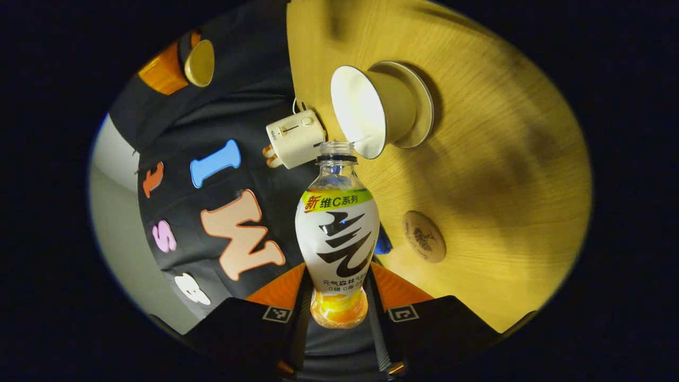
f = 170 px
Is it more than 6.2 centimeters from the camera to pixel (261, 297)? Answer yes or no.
Yes
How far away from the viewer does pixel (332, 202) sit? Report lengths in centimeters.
About 9.5 centimeters
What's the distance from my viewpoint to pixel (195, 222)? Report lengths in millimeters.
About 590 millimeters
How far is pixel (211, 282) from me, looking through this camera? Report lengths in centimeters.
About 55.6 centimeters
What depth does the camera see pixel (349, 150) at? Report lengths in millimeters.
About 110 millimeters
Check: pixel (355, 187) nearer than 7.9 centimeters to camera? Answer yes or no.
No
